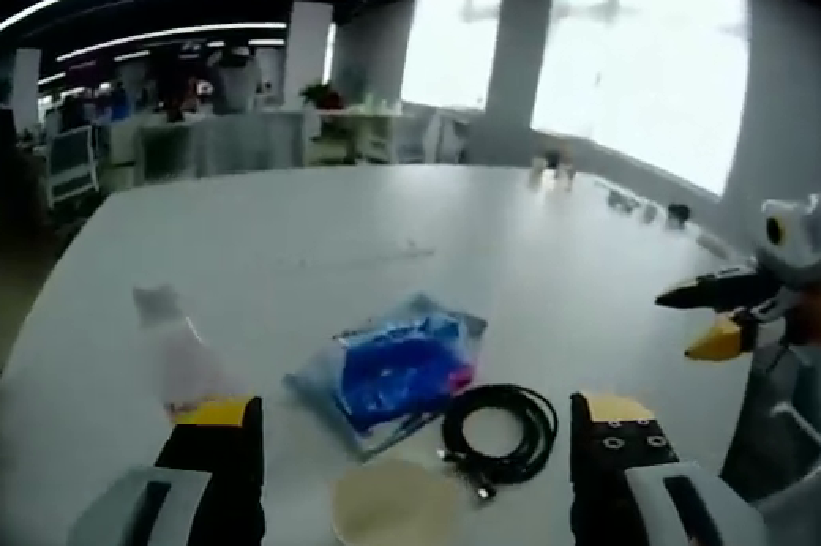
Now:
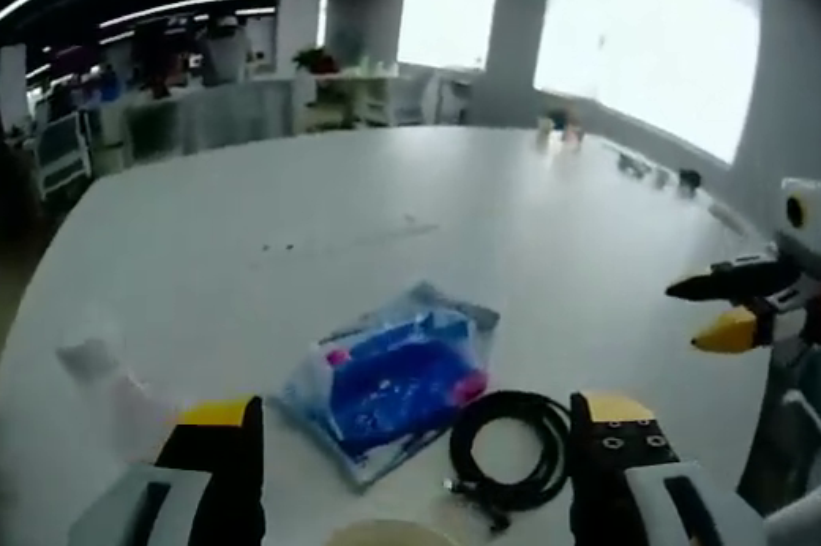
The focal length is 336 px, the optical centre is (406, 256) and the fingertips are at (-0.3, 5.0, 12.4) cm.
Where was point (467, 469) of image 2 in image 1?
[458, 444]
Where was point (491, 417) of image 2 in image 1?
[481, 405]
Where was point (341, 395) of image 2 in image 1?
[351, 377]
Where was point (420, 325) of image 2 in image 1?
[419, 329]
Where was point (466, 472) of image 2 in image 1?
[457, 447]
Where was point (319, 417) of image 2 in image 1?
[331, 395]
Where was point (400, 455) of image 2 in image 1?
[400, 431]
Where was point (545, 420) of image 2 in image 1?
[527, 410]
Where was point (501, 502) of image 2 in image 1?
[489, 475]
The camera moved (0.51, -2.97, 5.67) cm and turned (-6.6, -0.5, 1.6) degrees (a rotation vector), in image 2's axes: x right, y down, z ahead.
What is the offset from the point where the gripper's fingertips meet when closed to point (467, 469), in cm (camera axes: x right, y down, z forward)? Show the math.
Match in image 1: (458, 444)
Lens distortion: too large to triangulate
Depth by eye ≈ 21.1 cm
Right of the camera ≈ 4.5 cm
Down from the camera ≈ 15.8 cm
Offset = (right, down, depth) - fingertips = (4.5, 15.8, 21.1) - (-0.3, 5.0, 12.4) = (4.8, 10.8, 8.7) cm
If I closed now, would that point be between the fingertips? no
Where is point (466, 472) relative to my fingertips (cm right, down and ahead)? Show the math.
Match in image 1: (457, 447)
Lens distortion: too large to triangulate
Depth by eye ≈ 20.9 cm
Right of the camera ≈ 4.4 cm
Down from the camera ≈ 16.0 cm
Offset = (right, down, depth) - fingertips = (4.4, 16.0, 20.9) - (-0.3, 5.0, 12.4) = (4.7, 11.0, 8.5) cm
If I closed now, would that point be between the fingertips? no
